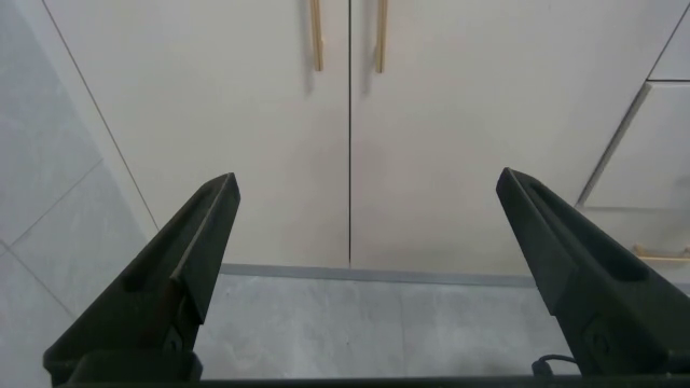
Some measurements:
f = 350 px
- how far apart point 601,84 and the double cabinet doors seen at 453,129
[cm] Format: JSON
- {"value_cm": 20.4}
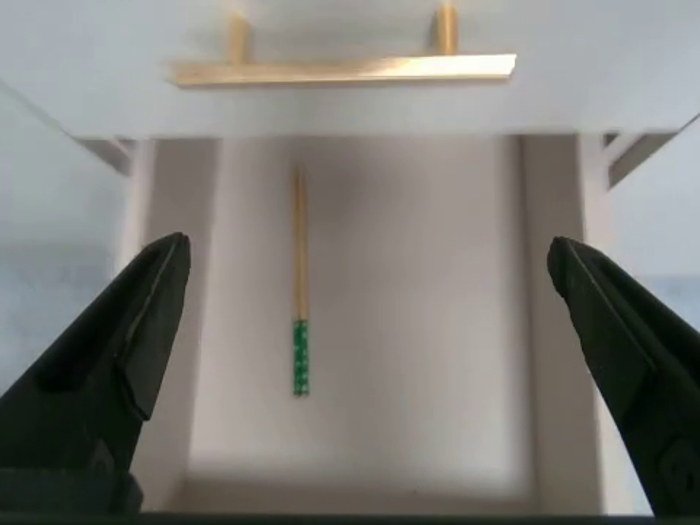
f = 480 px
- how far apart the open drawer seen at 428,321 and point 413,446
[cm] Format: JSON
- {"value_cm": 11.5}
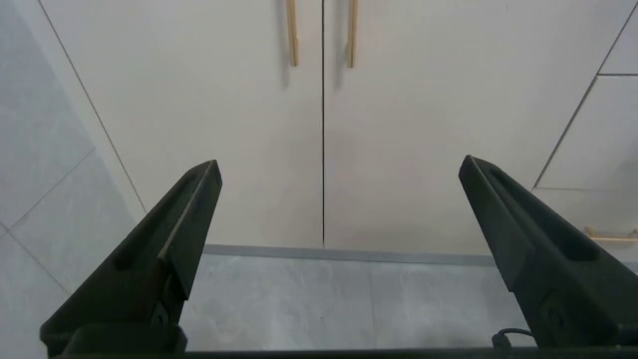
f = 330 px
- how far apart the double cabinet doors seen at 419,119 and point 247,138
[cm] Format: JSON
- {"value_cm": 28.7}
